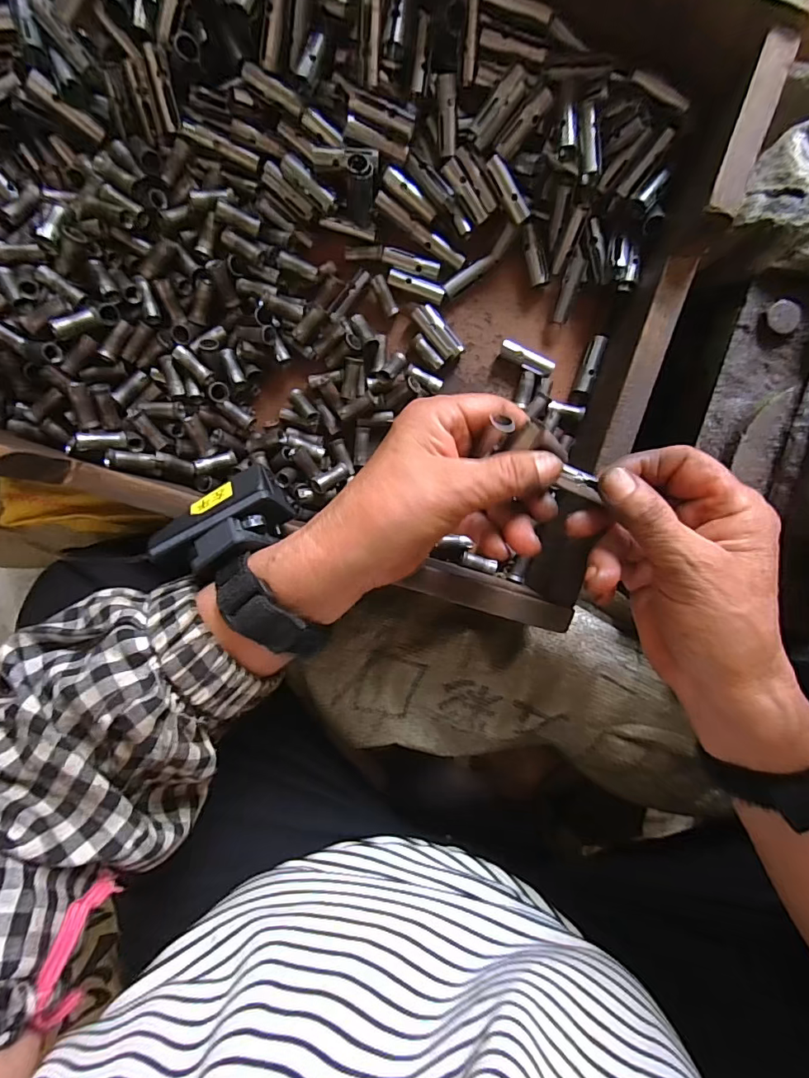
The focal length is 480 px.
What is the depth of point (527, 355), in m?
0.309
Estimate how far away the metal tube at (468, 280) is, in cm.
30.9
